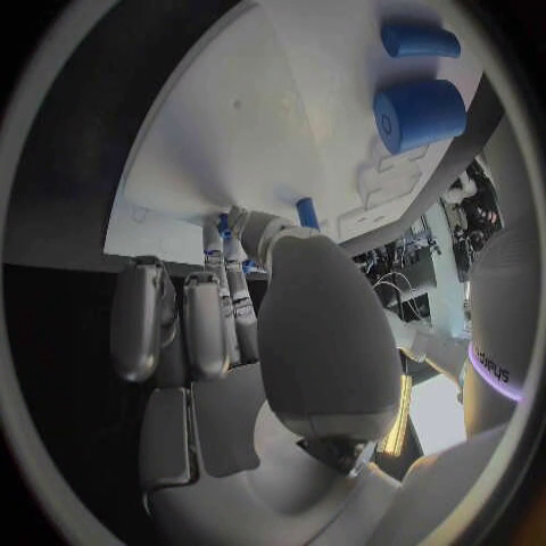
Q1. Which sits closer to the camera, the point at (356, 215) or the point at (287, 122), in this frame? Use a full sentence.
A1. From the camera's viewpoint, the closer of the point at (356, 215) and the point at (287, 122) is the point at (287, 122).

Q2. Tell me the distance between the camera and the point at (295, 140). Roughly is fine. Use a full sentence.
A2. The distance from the camera to the point at (295, 140) is 0.08 m.

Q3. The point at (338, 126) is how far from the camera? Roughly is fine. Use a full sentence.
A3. The point at (338, 126) appears at a camera distance of 0.08 m.

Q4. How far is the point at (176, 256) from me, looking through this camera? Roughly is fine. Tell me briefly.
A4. The depth at the point at (176, 256) is 0.20 m.

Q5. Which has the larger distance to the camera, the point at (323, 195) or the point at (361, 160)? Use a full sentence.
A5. Between the point at (323, 195) and the point at (361, 160), the object deeper in the scene is the point at (323, 195).

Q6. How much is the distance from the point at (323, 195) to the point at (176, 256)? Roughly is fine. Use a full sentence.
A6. The distance separating the point at (323, 195) and the point at (176, 256) is roughly 0.20 m.

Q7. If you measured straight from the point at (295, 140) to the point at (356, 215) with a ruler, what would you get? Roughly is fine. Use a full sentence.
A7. A string stretched from the point at (295, 140) to the point at (356, 215) would measure 0.17 m.

